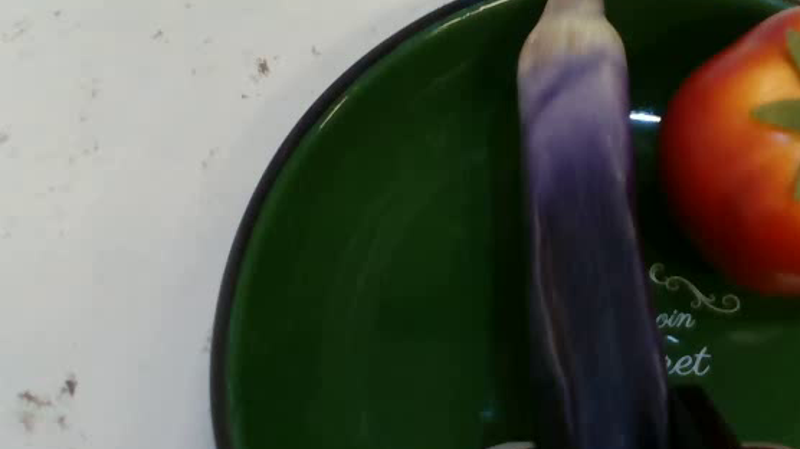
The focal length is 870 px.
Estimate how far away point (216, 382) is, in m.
0.225
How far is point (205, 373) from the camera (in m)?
0.256
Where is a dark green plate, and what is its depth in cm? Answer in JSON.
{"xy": [369, 334], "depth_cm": 25.4}
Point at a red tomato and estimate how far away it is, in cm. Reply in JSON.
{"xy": [730, 166], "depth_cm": 21.3}
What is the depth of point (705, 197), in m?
0.220
